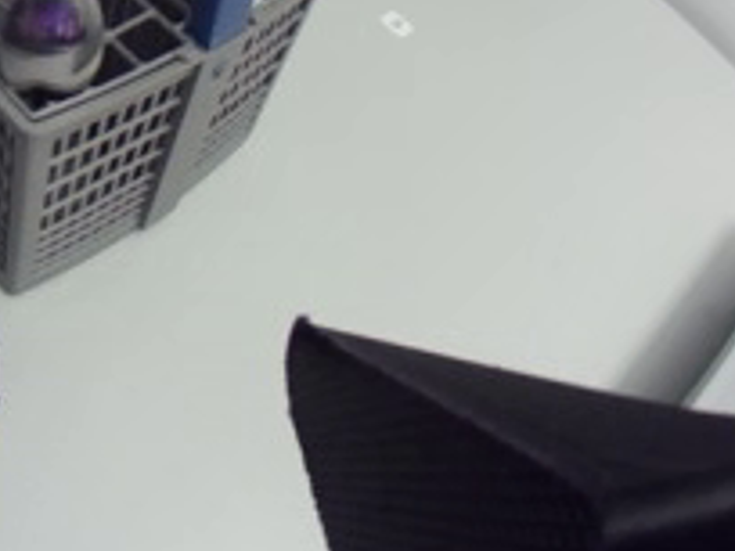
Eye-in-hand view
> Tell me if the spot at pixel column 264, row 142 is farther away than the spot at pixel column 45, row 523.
Yep.
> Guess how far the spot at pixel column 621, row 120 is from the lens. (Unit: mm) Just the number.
514
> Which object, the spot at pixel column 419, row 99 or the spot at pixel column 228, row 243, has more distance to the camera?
spot at pixel column 419, row 99
